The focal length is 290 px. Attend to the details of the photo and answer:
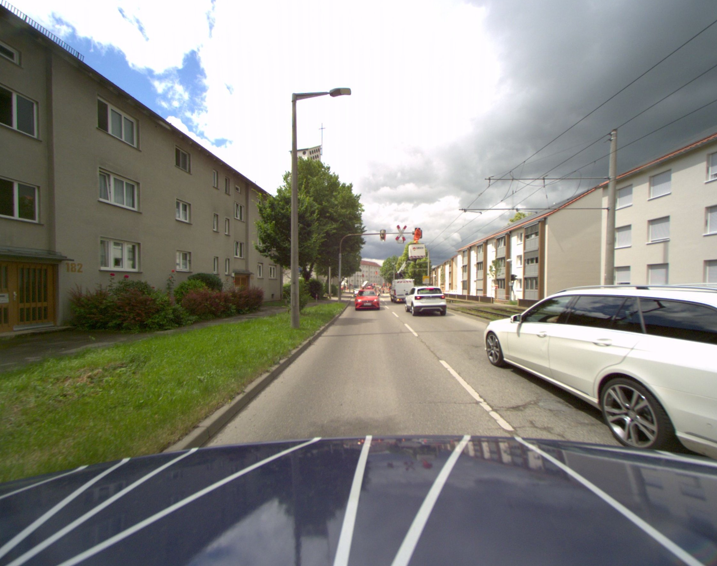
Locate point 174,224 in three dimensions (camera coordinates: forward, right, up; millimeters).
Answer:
(14794, -9027, 2853)

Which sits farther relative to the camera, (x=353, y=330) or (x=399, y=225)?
(x=399, y=225)

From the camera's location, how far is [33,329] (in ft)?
30.5

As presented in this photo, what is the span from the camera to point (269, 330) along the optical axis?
9621mm

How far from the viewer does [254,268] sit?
22.6 m

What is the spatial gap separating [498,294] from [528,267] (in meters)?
4.04

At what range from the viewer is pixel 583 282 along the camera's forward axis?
26518 millimetres

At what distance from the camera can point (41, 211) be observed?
31.9ft

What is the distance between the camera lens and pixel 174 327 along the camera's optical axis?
439 inches

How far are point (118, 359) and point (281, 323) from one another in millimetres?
5610

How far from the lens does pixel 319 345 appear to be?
8557 millimetres

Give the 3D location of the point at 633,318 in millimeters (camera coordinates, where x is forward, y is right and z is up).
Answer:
(2683, 2656, -345)

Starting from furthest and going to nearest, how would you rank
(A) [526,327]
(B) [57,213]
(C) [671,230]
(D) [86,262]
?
(C) [671,230], (D) [86,262], (B) [57,213], (A) [526,327]

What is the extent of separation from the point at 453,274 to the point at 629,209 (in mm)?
44831

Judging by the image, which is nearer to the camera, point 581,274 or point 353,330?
point 353,330

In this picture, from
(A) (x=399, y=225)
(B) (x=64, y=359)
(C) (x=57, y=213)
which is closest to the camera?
(B) (x=64, y=359)

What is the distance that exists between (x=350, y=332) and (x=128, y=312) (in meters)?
7.33

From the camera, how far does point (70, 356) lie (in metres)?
7.03

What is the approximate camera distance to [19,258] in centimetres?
882

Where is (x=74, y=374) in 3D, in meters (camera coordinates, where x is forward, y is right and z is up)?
(4.68, -4.41, -1.44)

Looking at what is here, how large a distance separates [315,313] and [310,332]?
514 cm

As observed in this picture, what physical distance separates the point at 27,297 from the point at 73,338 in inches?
71.2

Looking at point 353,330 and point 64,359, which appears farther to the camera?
point 353,330
